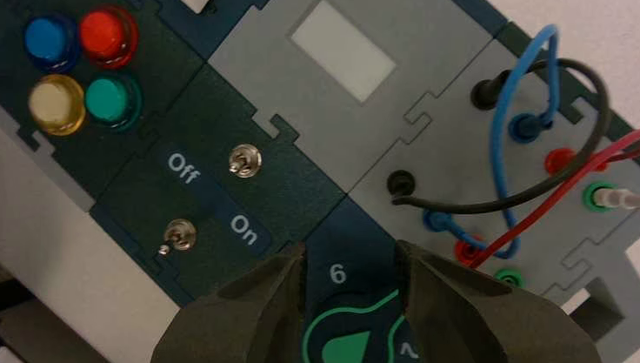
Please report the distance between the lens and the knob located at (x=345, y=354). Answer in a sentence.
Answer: The camera sees the knob located at (x=345, y=354) at a depth of 6.5 inches.
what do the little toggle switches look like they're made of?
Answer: they look like shiny metal.
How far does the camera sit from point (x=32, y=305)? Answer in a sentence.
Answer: From the viewpoint of this photo, point (x=32, y=305) is 19.0 inches away.
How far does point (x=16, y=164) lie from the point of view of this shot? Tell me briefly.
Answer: The image puts point (x=16, y=164) at a depth of 12.5 inches.
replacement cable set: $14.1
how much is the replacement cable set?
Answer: it's $14.1.
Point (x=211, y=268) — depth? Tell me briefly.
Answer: Along the camera's viewing axis, point (x=211, y=268) is 7.8 inches out.
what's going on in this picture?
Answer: a dark gripper is held over a panel of interlocking tiles with coloured buttons, toggle switches, a green dial and some plugged-in cables.
